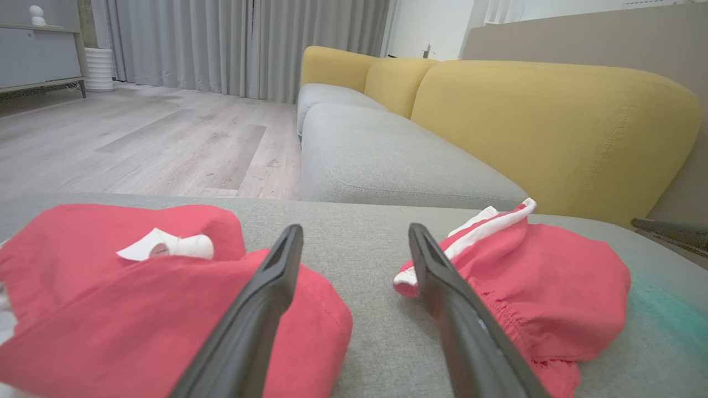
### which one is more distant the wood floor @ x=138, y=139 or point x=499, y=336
The wood floor @ x=138, y=139

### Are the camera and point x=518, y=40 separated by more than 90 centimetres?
Yes

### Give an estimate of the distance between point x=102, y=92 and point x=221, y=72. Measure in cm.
~113.2 centimetres

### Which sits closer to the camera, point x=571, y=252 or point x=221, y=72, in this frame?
Point x=571, y=252

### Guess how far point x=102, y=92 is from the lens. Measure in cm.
~222.0 centimetres

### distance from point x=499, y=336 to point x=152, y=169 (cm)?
~143.5 centimetres

